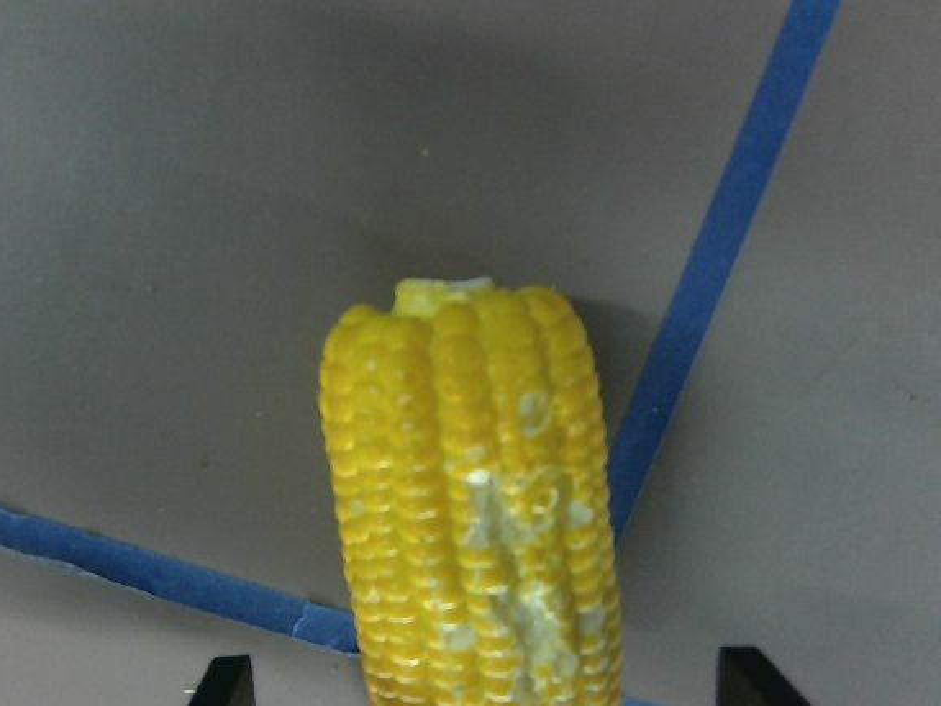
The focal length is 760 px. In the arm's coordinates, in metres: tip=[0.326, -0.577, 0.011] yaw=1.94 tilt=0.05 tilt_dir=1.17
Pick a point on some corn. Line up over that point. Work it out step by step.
Corn: pixel (458, 402)
Going straight down, the gripper lands at: (479, 668)
Gap right in the image ≈ -0.006 m
Gap up in the image ≈ 0.061 m
Image right, in the arm's axes = (cos(yaw), sin(yaw)) = (cos(1.94), sin(1.94)) = (-0.361, 0.933)
Image up, in the arm's axes = (-sin(yaw), cos(yaw)) = (-0.933, -0.361)
Move = gap right · image right + gap up · image up = -0.006 · (-0.361, 0.933) + 0.061 · (-0.933, -0.361) = (-0.055, -0.028) m
New position = tip + move = (0.326, -0.577) + (-0.055, -0.028) = (0.271, -0.605) m
Distance to move = √((-0.055)² + (-0.028)²) = 0.062 m
Already lined up (within 0.02 m)? 0.062 ≥ 0.02, so no
